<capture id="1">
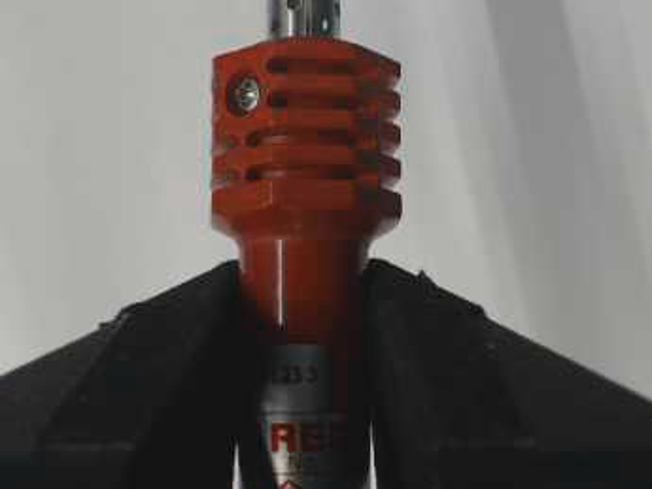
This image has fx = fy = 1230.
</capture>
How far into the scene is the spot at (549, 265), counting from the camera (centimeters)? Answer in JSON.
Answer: {"result_cm": 22.5}
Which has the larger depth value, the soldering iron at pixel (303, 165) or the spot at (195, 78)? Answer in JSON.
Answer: {"result": "spot at (195, 78)"}
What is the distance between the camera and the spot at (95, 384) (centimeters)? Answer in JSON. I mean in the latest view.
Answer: {"result_cm": 10.1}
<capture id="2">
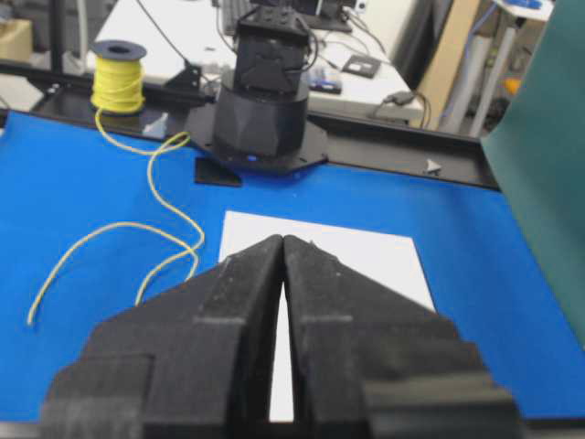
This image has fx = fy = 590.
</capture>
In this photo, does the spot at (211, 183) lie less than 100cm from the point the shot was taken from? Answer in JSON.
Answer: {"result": true}
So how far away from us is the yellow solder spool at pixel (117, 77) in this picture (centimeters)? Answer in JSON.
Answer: {"result_cm": 84.6}
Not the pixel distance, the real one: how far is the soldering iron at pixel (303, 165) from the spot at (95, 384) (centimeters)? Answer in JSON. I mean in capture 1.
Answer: {"result_cm": 5.3}
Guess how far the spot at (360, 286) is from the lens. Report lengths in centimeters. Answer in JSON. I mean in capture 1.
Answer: {"result_cm": 15.1}
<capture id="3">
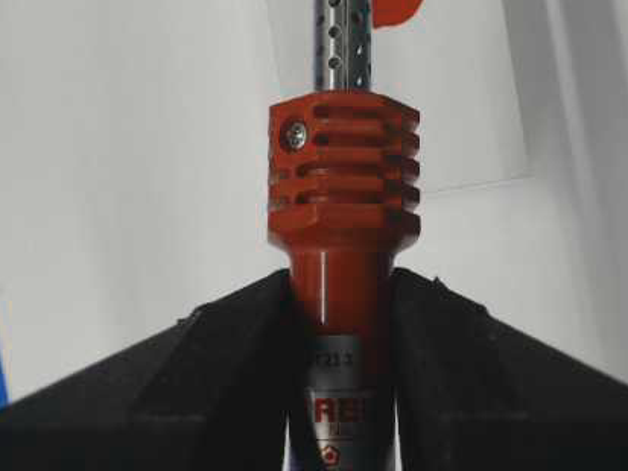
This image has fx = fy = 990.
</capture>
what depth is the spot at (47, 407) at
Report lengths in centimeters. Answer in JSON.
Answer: {"result_cm": 8.9}
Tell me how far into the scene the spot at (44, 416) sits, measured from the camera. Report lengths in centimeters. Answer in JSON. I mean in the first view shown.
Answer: {"result_cm": 9.3}
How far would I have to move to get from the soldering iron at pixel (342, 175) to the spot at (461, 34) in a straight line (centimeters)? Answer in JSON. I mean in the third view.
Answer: {"result_cm": 10.3}
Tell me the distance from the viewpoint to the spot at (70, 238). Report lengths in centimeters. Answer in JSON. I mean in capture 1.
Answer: {"result_cm": 22.6}
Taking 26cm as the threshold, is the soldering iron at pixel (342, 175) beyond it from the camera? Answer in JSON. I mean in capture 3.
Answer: {"result": false}
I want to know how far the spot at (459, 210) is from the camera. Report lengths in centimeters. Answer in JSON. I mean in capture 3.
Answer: {"result_cm": 25.5}
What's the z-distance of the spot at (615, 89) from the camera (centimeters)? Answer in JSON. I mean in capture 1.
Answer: {"result_cm": 22.3}
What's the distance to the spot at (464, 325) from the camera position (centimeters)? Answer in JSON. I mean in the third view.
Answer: {"result_cm": 11.6}
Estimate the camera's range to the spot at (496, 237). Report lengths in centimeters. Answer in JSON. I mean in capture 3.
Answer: {"result_cm": 25.5}
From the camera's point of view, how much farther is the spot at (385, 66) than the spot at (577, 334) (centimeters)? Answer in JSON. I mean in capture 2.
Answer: {"result_cm": 78.1}
